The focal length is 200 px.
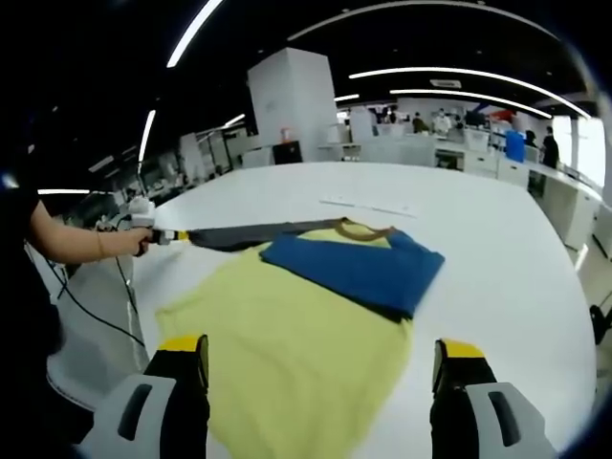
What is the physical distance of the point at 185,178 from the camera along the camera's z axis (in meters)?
4.23

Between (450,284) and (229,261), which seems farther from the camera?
(229,261)

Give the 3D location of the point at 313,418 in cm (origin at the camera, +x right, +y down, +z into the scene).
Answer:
(-0.2, 15.8, 13.6)

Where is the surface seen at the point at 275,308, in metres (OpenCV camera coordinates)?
(-0.055, 0.087, 0.266)

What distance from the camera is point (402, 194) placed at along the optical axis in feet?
1.82

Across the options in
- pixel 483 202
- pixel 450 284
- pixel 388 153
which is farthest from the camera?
pixel 388 153

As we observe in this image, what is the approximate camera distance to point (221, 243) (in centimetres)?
46.1

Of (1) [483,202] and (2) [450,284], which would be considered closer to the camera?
(2) [450,284]

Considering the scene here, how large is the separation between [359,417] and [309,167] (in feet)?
3.65

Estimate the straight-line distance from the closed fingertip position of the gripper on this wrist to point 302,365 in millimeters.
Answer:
98

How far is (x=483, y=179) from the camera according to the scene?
0.60 m

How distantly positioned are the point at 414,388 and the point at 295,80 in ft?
11.25

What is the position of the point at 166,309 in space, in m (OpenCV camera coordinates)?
(-0.277, 0.119, 0.290)

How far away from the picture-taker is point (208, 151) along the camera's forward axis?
447.3 cm

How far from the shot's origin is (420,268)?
27.8 centimetres

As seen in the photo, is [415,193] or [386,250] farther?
[415,193]

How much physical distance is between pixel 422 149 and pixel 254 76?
134.41 inches

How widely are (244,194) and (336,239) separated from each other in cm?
62.1

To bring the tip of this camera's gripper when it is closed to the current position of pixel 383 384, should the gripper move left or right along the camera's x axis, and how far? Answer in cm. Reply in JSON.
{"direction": "right", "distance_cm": 5.3}

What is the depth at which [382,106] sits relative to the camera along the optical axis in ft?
13.94

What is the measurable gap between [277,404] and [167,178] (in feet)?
18.11

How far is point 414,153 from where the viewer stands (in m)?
0.93

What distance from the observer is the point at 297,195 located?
68.7cm

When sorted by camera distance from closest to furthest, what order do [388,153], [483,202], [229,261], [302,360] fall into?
[302,360] → [229,261] → [483,202] → [388,153]

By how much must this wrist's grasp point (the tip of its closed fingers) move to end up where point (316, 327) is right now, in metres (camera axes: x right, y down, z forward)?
(-0.010, 0.043, 0.102)

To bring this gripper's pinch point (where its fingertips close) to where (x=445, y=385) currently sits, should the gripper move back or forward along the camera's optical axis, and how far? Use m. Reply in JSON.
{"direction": "back", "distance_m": 0.071}

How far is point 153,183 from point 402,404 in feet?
18.30
